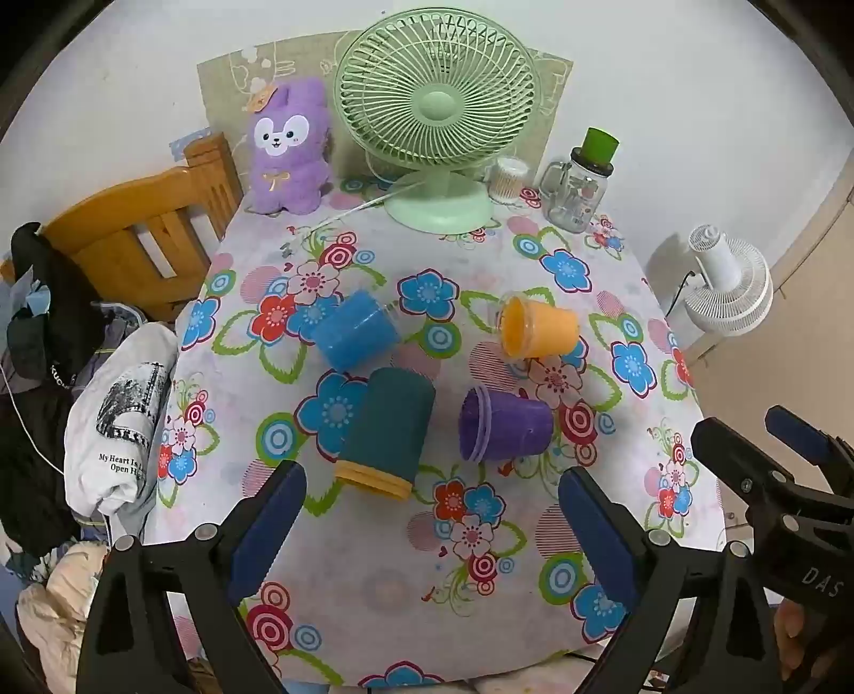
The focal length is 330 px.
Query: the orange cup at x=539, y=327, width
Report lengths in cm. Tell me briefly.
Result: The width of the orange cup at x=539, y=327 is 6.0 centimetres.
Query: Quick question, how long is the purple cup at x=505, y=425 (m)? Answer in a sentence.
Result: At full length, the purple cup at x=505, y=425 measures close to 0.090 metres.
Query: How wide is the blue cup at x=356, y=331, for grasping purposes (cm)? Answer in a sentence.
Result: The physical width of the blue cup at x=356, y=331 comes out to 7.2 centimetres.
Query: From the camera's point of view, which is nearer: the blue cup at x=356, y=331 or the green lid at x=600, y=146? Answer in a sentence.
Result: Out of the blue cup at x=356, y=331 and the green lid at x=600, y=146, closest to the camera is the blue cup.
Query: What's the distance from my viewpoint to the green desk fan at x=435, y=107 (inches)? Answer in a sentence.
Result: Measured from the camera, the green desk fan at x=435, y=107 is 9.6 inches away.
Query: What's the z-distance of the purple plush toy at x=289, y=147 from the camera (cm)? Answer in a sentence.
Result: The z-distance from the camera to the purple plush toy at x=289, y=147 is 35.8 centimetres.
